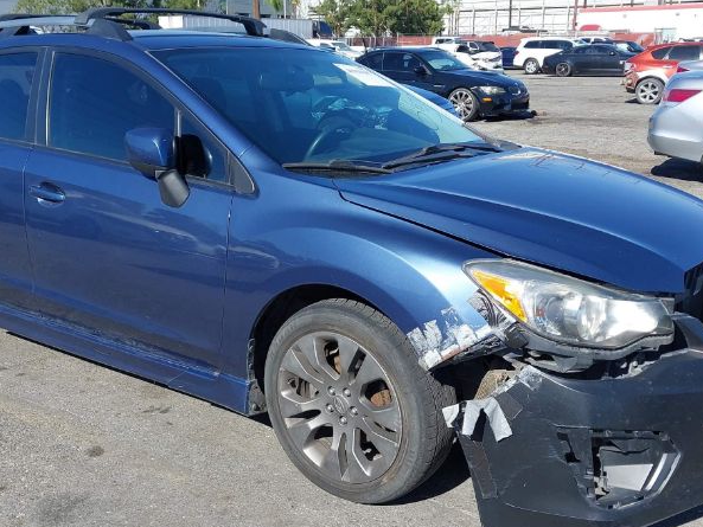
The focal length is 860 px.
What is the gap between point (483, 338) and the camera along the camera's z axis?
2.74m

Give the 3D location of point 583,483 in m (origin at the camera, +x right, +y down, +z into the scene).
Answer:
(0.72, 0.68, 2.68)

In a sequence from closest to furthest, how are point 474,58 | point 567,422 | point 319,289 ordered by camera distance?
1. point 567,422
2. point 319,289
3. point 474,58

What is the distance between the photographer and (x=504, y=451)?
108 inches

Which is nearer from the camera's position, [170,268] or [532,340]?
[532,340]

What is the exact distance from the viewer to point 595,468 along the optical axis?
2727mm

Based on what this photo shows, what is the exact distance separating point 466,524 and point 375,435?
0.48 meters

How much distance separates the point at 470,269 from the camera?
9.26ft

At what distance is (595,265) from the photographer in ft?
9.20

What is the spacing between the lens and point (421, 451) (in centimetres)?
297

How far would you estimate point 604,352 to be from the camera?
8.71ft

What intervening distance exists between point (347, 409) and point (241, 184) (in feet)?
3.22

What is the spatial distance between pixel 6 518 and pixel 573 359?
2.15 m

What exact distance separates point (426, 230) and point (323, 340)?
571mm

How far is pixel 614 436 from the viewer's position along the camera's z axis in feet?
8.77

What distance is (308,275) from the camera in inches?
123

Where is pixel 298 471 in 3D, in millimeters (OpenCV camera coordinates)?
(-221, 863, 3519)

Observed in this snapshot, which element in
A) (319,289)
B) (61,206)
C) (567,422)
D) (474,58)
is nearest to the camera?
(567,422)

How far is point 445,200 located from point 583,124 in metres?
14.2

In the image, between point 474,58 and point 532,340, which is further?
point 474,58

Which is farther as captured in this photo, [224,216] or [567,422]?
[224,216]

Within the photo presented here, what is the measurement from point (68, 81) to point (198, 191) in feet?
3.58

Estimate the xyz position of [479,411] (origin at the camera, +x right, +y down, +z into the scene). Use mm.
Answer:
(408, 474, 2751)
